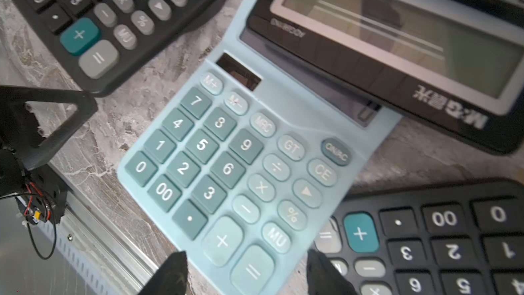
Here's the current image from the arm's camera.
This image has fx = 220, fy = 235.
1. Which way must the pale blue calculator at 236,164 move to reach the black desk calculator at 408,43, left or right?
right
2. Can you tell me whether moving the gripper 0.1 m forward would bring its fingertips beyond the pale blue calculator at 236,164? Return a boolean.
true
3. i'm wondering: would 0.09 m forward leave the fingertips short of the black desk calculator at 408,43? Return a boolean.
false
